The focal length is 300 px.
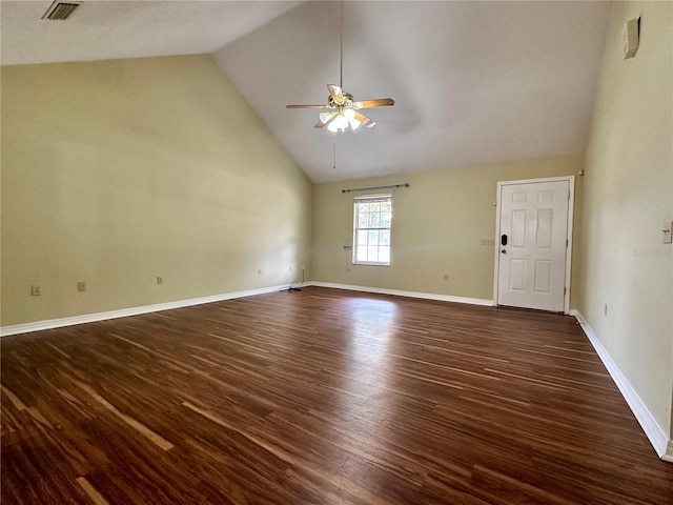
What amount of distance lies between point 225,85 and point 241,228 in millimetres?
2419

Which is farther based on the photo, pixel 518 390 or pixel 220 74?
pixel 220 74

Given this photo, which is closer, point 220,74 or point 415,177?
point 220,74

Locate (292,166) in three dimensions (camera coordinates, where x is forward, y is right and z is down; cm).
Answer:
(657, -97, -190)

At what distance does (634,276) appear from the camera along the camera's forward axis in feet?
6.59

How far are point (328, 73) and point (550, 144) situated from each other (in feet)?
11.5

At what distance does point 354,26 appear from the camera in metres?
3.66

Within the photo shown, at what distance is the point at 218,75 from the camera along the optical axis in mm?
4836

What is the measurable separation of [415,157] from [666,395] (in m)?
4.71

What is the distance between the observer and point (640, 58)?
2.01 meters

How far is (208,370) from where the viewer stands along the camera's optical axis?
7.57 ft

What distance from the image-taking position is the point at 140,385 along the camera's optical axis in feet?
6.73

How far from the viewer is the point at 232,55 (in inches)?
179

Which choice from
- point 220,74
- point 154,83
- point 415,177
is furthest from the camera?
point 415,177

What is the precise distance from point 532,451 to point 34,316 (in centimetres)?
457

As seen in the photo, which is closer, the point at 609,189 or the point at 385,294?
the point at 609,189

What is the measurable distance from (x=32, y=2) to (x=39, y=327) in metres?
3.01

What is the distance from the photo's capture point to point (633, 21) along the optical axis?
206 centimetres

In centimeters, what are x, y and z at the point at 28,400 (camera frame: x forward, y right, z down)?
(183, -190, 91)

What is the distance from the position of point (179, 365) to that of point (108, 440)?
0.93 metres

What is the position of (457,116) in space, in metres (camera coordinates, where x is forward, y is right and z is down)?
(4.45, 1.82, -2.05)

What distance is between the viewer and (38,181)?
10.4ft

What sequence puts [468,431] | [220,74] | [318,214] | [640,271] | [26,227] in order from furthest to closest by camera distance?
[318,214] → [220,74] → [26,227] → [640,271] → [468,431]
